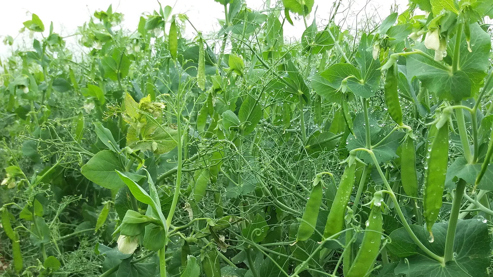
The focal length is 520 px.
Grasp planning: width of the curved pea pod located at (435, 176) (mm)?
13 millimetres
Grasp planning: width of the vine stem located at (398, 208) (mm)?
3 millimetres
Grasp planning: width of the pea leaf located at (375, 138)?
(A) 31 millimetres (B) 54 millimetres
A
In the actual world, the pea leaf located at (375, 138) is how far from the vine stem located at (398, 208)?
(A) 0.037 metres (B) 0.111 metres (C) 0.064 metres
B
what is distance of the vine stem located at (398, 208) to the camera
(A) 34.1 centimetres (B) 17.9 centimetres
A
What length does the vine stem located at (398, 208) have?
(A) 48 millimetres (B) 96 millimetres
B
